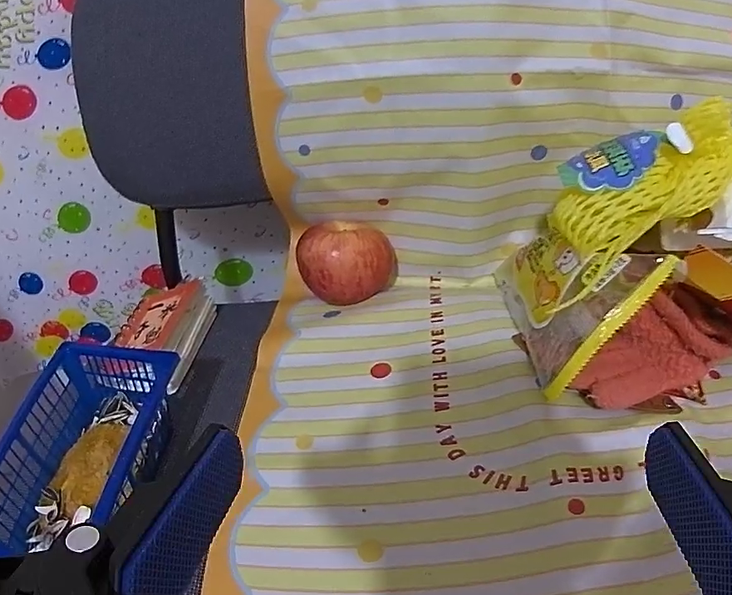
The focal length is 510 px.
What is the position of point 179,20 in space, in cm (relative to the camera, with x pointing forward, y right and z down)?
(36.6, -16.4, -22.8)

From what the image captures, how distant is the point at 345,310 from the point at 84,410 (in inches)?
9.00

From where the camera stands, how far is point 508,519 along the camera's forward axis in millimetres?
246

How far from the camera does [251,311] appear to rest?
453mm

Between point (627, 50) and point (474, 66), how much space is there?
0.131m

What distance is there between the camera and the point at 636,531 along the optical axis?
0.735 feet

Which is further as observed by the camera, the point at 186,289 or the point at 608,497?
the point at 186,289

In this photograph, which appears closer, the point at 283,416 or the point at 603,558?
the point at 603,558

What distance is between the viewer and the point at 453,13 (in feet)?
1.106

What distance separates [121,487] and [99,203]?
0.427 m

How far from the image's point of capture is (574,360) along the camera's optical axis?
0.867 ft

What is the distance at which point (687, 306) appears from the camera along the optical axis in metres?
0.275

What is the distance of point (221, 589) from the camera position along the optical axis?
0.244 metres

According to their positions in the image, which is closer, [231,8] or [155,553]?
[155,553]

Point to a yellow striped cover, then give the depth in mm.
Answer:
(521, 39), 340 mm

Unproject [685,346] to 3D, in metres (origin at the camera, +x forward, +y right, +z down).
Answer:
(0.282, 0.203, 0.033)

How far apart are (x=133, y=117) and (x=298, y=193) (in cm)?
16.9

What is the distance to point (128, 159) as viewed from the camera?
0.421 meters
